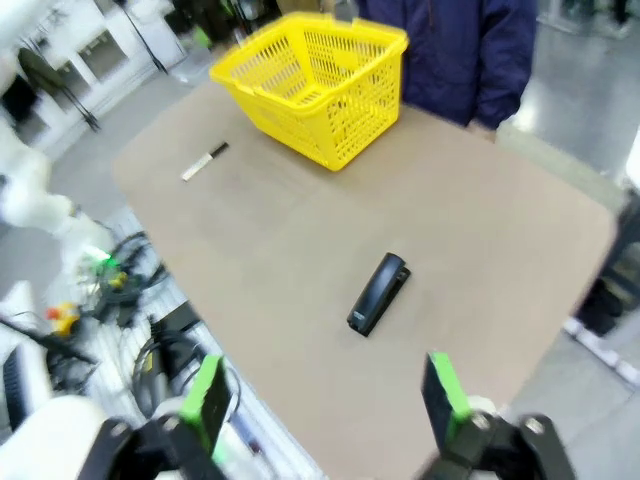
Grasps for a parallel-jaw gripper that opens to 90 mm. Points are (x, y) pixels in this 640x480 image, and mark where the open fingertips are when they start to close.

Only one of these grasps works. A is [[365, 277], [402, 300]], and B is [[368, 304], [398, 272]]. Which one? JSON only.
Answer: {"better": "A", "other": "too_narrow"}

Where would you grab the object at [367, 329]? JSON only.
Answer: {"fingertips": [[362, 276], [393, 323]]}

